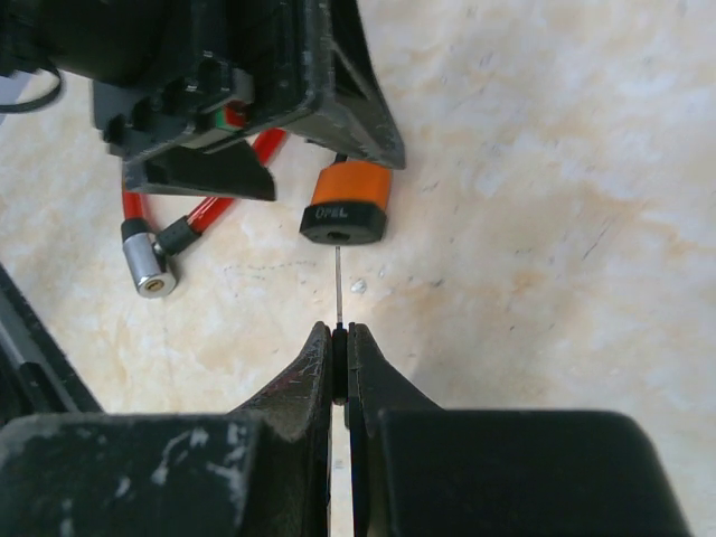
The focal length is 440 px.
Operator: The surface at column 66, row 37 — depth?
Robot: 0.124 m
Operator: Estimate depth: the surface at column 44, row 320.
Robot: 0.354 m
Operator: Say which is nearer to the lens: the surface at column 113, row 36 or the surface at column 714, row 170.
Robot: the surface at column 113, row 36
